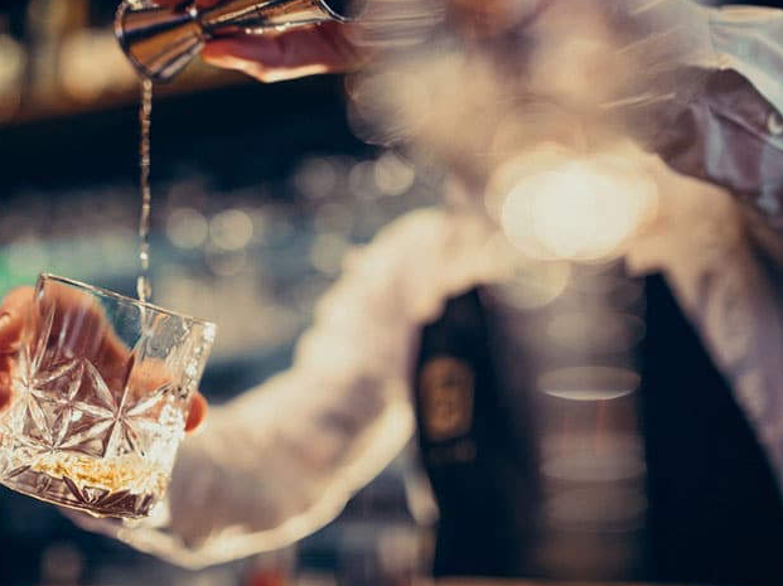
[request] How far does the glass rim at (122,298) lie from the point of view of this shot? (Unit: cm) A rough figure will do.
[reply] 62cm
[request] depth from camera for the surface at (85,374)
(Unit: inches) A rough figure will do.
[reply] 25in
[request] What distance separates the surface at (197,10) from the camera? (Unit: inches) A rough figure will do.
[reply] 26in
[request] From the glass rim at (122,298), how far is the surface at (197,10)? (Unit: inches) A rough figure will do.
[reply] 6in
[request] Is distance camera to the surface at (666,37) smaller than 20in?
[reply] No
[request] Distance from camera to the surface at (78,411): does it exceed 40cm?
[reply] Yes
